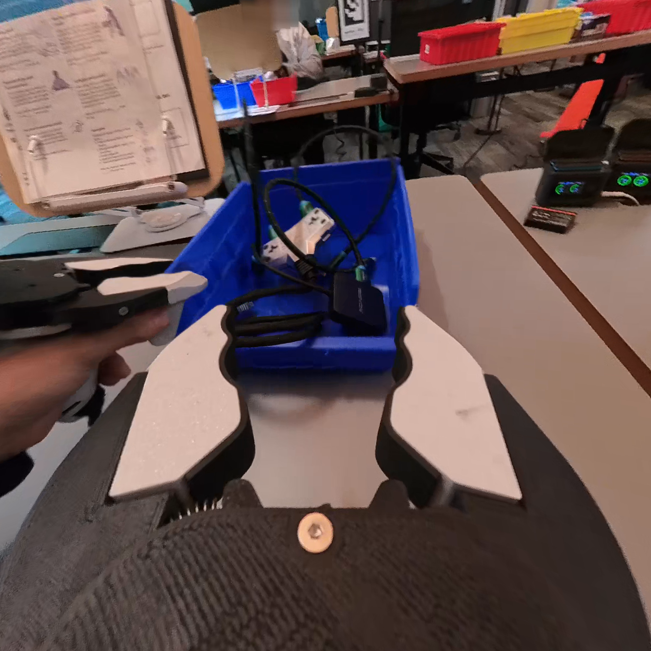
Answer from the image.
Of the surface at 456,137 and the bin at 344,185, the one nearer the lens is the bin at 344,185.
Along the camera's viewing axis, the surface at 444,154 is 278cm out.
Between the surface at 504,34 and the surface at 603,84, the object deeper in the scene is the surface at 603,84.
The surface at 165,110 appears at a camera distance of 41cm.
